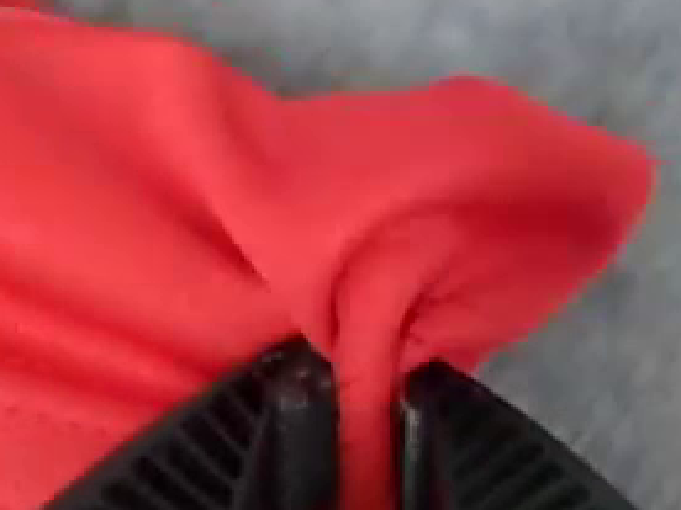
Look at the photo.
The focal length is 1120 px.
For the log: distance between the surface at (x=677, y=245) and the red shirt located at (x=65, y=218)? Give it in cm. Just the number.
15.8
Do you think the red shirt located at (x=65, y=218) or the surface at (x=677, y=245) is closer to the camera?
red shirt located at (x=65, y=218)
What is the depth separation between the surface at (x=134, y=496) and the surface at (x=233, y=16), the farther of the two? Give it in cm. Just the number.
11.5
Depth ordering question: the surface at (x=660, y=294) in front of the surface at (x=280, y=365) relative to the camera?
nope
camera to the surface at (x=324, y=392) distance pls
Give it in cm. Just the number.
12.7
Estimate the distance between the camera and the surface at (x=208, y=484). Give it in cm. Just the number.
10.9
